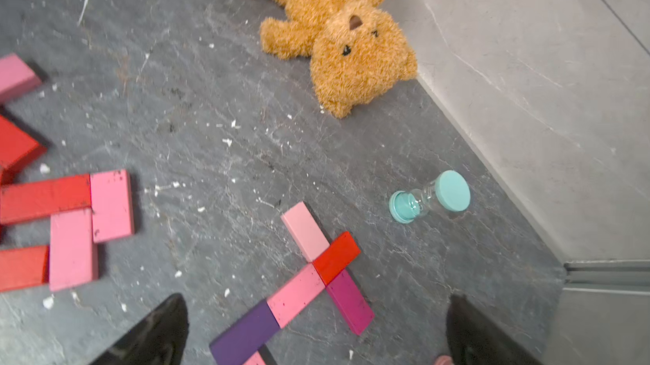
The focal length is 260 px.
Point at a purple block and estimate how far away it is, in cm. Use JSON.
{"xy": [234, 346], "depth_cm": 24.5}
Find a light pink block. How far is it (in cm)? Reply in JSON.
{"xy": [72, 263], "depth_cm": 22.6}
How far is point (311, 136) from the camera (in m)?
0.367
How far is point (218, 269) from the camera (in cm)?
27.5
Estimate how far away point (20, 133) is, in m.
0.244
